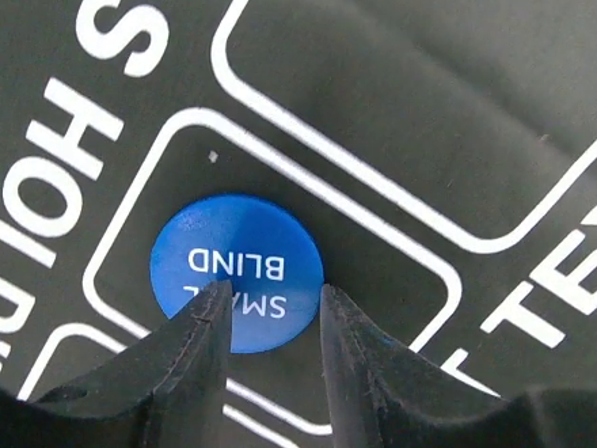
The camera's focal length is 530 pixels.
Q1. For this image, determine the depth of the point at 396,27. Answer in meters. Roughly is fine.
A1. 0.13 meters.

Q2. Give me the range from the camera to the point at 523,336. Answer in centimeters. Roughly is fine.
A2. 15 centimeters.

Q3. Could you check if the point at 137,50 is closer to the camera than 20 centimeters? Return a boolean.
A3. True

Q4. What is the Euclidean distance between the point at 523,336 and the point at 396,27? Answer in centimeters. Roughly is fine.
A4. 9 centimeters.

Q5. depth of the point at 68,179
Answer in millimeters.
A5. 145 millimeters.

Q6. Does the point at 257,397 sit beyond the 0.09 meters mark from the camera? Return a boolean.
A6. True

